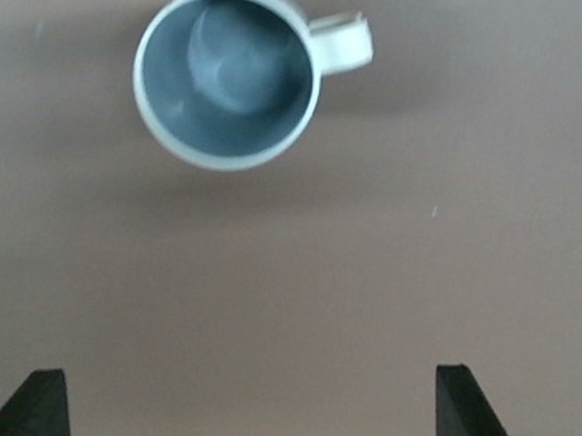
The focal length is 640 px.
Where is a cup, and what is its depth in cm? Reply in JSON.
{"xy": [232, 60], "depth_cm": 37.4}
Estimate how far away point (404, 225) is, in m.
0.408
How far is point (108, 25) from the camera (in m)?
0.384
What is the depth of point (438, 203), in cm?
40.3
